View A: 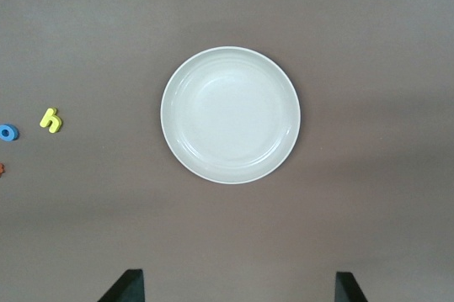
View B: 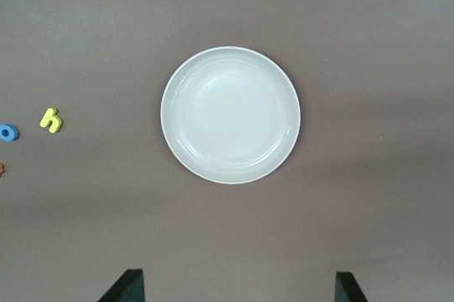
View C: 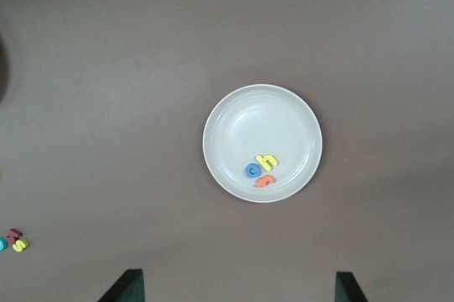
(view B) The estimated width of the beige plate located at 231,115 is 0.20 m.
